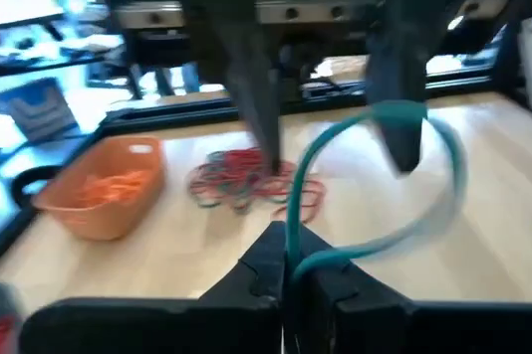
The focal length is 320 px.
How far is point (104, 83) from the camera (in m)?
2.633
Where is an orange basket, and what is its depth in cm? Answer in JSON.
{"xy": [127, 154], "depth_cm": 47.1}
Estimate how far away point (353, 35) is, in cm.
15.1
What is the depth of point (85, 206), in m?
0.399
